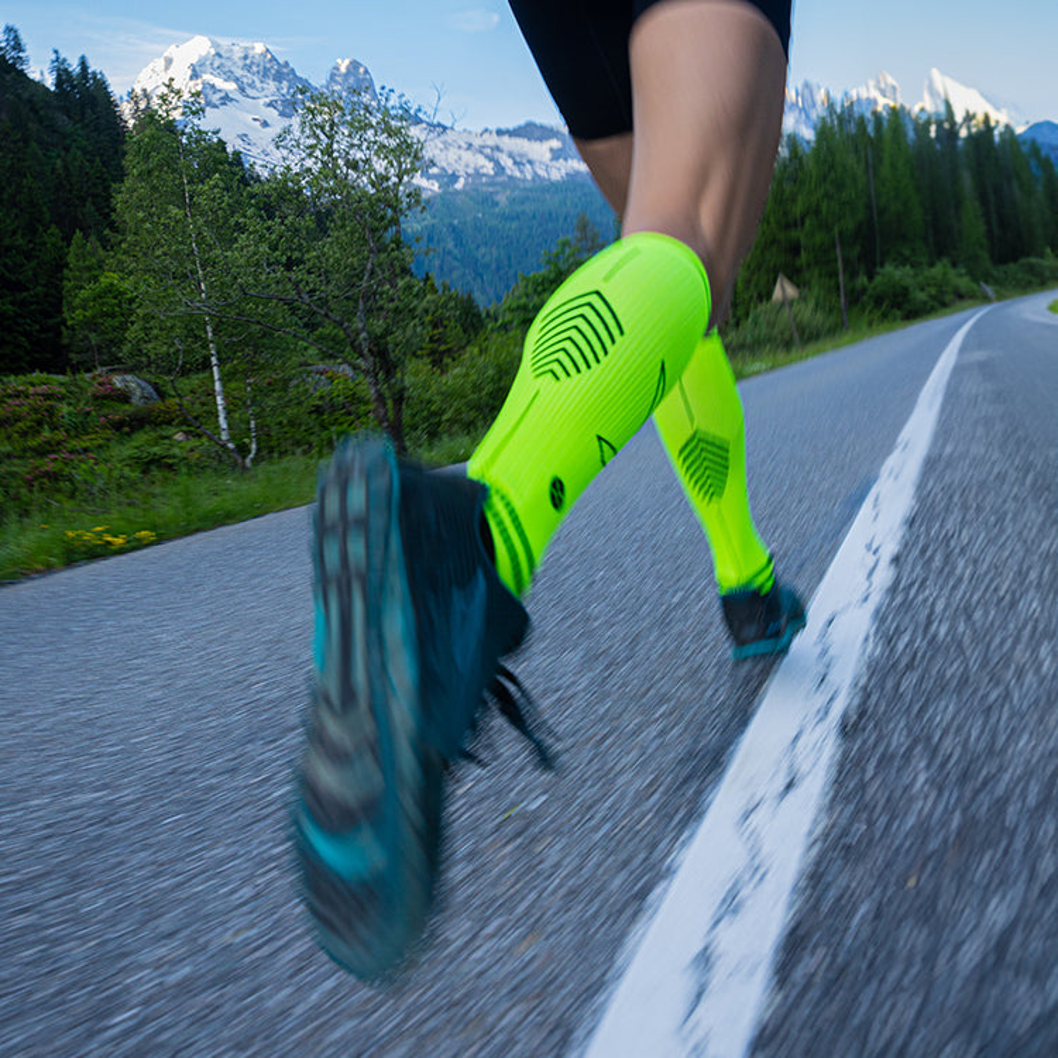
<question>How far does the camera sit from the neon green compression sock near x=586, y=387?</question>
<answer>91.6cm</answer>
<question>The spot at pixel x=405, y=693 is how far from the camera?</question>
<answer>90.4cm</answer>
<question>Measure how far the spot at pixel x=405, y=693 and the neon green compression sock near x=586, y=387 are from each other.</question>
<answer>27.4cm</answer>
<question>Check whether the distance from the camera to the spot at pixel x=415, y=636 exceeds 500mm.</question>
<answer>yes</answer>
